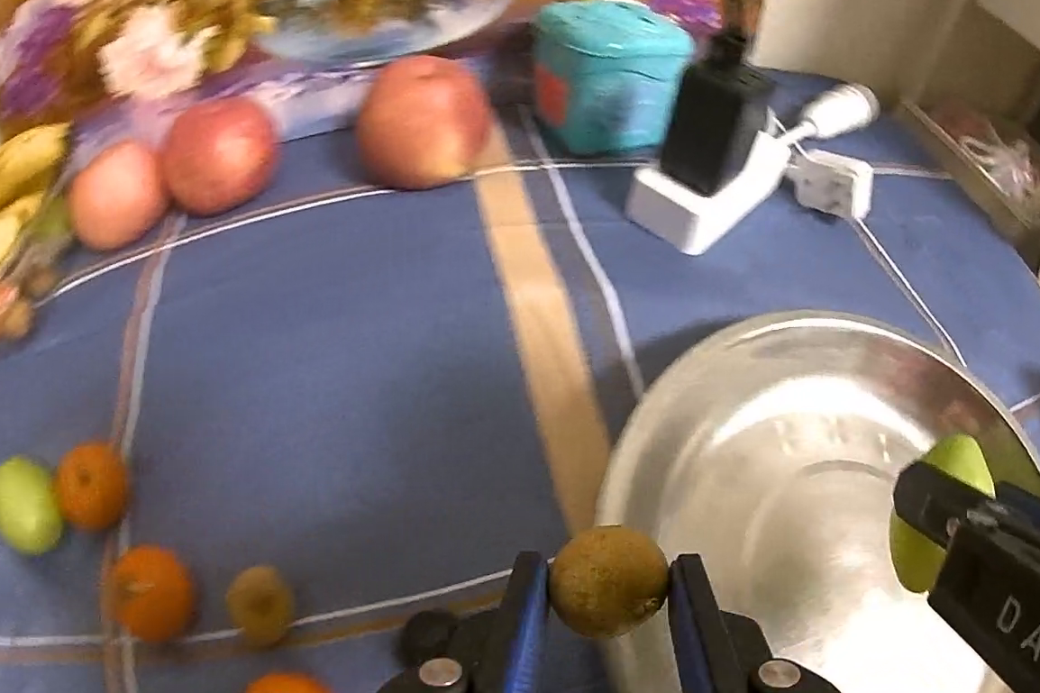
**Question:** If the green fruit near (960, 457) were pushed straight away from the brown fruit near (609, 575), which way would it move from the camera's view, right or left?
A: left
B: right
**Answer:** B

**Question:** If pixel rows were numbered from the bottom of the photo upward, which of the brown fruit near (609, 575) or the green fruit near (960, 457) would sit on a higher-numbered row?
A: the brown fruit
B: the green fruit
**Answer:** B

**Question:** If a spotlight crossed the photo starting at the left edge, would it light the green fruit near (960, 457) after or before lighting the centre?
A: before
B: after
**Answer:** B

